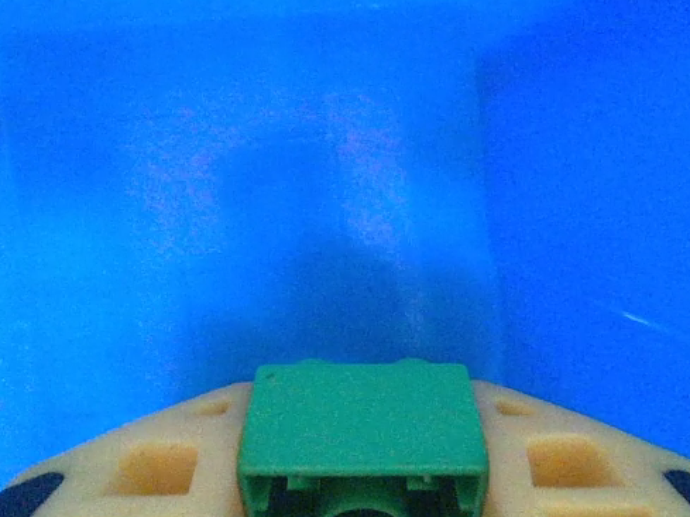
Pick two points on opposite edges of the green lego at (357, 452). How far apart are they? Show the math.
Real span: about 2.9 cm
Endpoints: (240, 452), (486, 452)
Apparent span = 486 - 240 = 246 px
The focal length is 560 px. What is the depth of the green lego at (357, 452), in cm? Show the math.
Depth = focal length * real span / apparent span = 560 * 2.9 / 246 = 6.6 cm
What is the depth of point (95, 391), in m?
0.15
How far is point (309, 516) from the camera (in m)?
0.08
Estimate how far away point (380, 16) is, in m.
0.15
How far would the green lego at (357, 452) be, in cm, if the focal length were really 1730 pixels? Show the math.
Depth = focal length * real span / apparent span = 1730 * 2.9 / 246 = 20.4 cm
